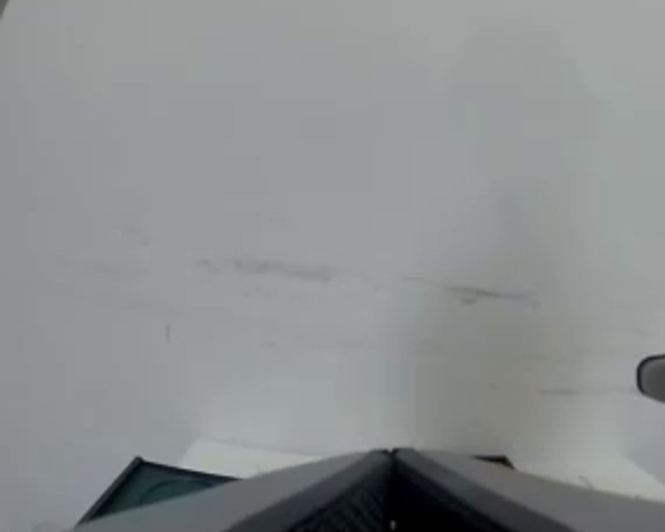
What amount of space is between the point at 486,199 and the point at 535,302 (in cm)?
18.0

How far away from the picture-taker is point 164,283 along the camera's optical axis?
0.502m

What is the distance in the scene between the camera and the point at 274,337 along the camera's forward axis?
1.646 ft

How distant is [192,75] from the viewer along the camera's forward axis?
49.0cm

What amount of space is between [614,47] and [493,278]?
0.507m

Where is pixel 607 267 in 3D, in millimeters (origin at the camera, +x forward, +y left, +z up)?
(485, -459, 3)

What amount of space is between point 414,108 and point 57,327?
0.660m

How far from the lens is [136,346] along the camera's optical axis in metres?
0.507

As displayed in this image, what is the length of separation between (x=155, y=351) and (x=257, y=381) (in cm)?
16.5

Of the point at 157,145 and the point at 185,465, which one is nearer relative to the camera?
the point at 185,465

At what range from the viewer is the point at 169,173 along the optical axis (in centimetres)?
49.6

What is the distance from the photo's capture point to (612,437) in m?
0.495

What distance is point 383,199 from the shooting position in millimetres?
491

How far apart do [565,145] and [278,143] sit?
1.473ft

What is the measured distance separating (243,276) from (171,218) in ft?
0.452

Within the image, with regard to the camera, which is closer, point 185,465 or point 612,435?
point 185,465

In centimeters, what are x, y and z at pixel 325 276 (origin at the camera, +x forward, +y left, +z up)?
(49.7, 1.0, -1.5)

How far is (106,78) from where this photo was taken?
0.493 m

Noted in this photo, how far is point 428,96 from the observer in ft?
1.583

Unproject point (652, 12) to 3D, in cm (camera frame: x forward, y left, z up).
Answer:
(46.0, -63.3, 54.2)
